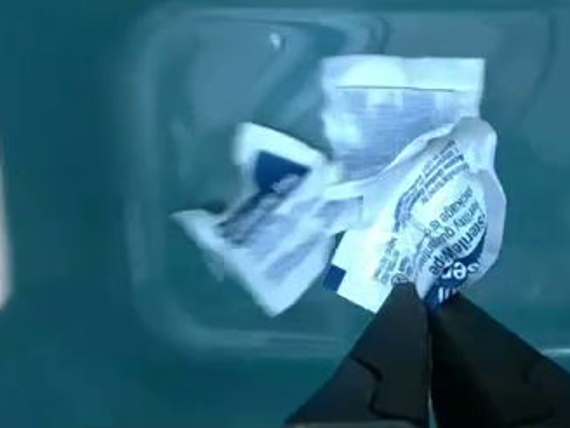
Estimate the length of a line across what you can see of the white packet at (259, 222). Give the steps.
Physical span ≈ 4.6 cm
Endpoints: (222, 263), (322, 154)
Span in the image = √((322 − 222)² + (263 − 154)²) = 148 px
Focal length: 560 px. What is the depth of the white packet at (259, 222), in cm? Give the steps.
Depth = focal length × physical span / span in the image = 560 × 4.6 / 148 = 17.4 cm
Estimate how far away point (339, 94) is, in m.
0.165
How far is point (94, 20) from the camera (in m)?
0.151
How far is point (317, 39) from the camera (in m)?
0.163
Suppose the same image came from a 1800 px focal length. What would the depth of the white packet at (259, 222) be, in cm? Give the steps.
Depth = focal length × physical span / span in the image = 1800 × 4.6 / 148 = 55.9 cm
